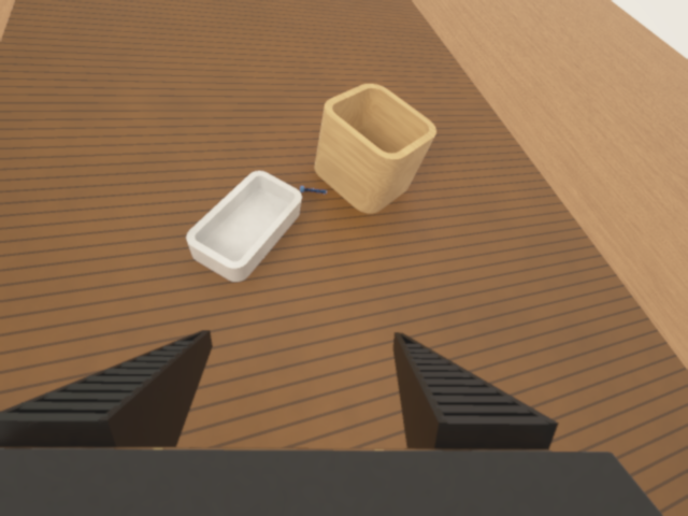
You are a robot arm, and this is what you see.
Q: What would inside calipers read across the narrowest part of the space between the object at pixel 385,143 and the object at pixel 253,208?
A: Approx. 5cm
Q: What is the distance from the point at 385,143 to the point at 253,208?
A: Approx. 16cm
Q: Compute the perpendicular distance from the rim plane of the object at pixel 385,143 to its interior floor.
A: Approx. 7cm
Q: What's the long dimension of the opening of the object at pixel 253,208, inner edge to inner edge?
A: Approx. 9cm
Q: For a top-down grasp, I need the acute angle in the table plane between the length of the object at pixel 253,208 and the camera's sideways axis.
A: Approx. 62 degrees
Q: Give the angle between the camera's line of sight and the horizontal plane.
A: Approx. 56 degrees
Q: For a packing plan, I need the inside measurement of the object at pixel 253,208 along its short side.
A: Approx. 4cm
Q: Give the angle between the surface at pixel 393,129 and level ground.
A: Approx. 90 degrees
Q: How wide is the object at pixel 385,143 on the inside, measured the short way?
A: Approx. 7cm
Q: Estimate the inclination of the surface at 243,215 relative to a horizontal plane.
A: Approx. 0 degrees
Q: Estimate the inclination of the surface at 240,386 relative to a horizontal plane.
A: Approx. 0 degrees
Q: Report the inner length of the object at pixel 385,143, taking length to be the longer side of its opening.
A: Approx. 8cm
